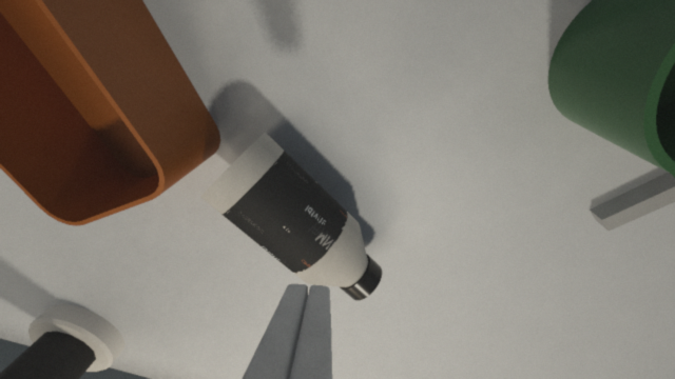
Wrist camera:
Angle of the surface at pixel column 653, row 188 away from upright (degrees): 1
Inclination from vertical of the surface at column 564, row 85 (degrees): 2
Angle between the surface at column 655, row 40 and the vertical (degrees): 2
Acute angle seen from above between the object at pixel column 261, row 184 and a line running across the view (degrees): 47
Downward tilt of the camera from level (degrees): 61
